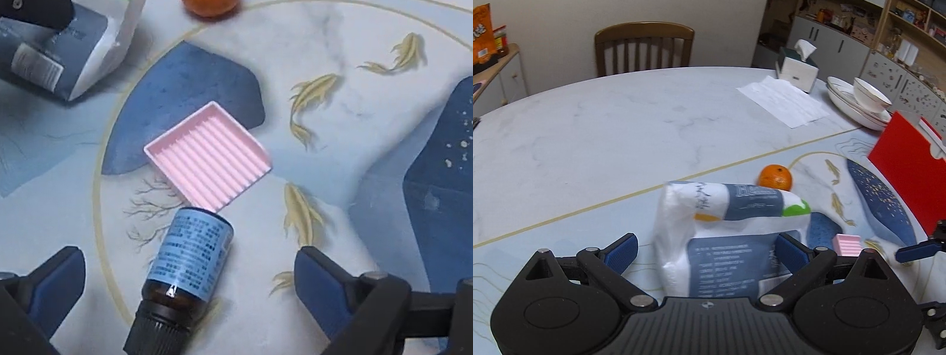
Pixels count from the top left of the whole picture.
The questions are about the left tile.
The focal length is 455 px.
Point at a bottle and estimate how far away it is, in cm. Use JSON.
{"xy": [181, 287], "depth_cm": 15.7}
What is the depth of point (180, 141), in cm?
21.5
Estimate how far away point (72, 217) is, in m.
0.201
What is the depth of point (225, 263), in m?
0.184
